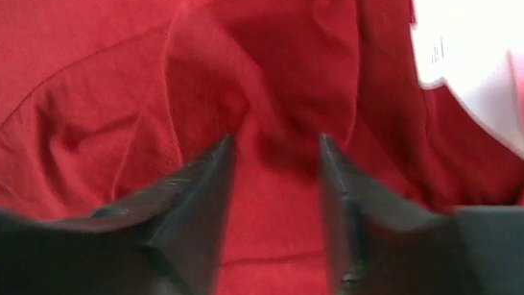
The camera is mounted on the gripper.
[request] Are my fingertips within 5 centimeters of the red cloth at (177, 10)? Yes or no?
[reply] no
